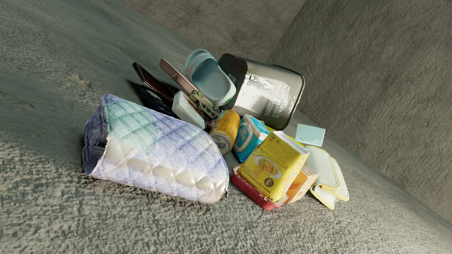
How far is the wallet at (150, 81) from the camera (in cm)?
80.8
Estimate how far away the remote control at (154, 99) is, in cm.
73.1
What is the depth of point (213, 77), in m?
0.89
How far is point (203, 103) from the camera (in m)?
0.79
